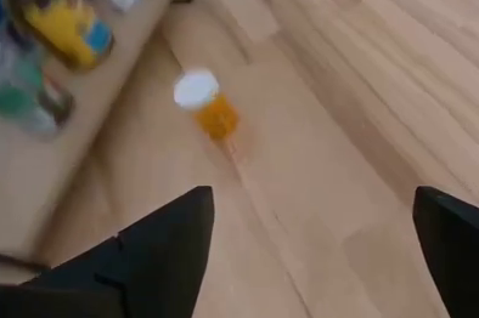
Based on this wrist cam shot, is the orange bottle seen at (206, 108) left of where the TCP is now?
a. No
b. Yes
b
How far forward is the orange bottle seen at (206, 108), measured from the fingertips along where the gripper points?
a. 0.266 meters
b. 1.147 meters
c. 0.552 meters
a
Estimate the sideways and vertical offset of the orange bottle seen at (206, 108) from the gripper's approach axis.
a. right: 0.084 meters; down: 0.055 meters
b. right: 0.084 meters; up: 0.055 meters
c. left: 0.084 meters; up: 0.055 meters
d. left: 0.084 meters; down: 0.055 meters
d
